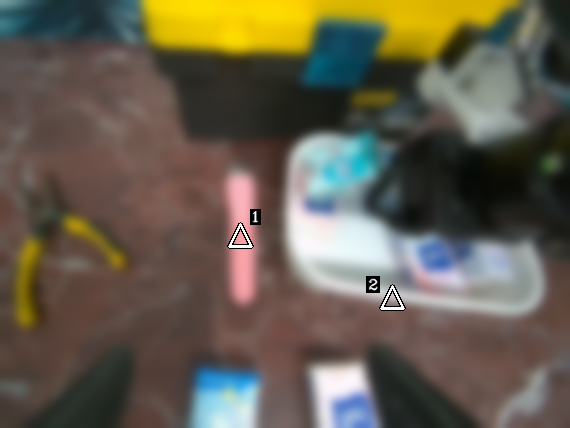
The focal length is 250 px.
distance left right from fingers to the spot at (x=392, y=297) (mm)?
Right: 121 millimetres.
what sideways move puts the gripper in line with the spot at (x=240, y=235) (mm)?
Left: 9 millimetres.
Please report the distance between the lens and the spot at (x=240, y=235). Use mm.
276 millimetres.
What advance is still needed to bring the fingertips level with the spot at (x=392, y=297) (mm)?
92 millimetres.
